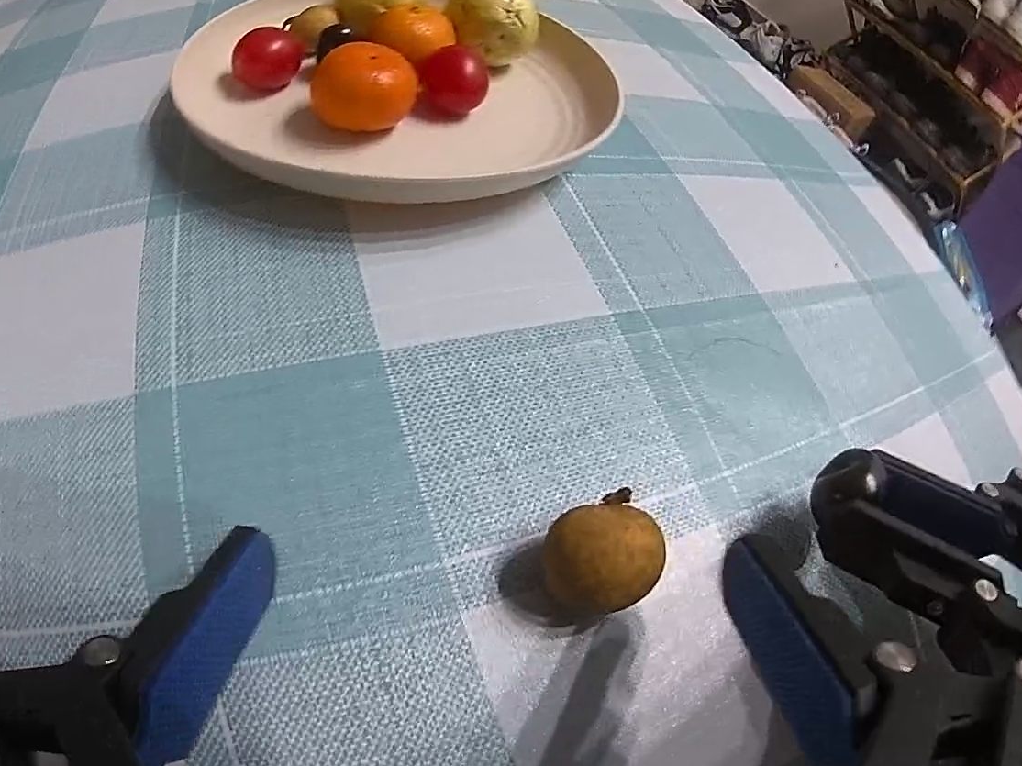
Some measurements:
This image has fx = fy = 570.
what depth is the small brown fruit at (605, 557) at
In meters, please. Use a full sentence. The z-distance from the camera to the small brown fruit at (605, 557) is 0.116 m.
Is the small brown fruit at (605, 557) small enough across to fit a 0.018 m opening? no
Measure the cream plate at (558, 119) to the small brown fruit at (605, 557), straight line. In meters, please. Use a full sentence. As the crow flies, the cream plate at (558, 119) to the small brown fruit at (605, 557) is 0.204 m.
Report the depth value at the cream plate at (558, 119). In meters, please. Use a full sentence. In this image, the depth of the cream plate at (558, 119) is roughly 0.244 m.
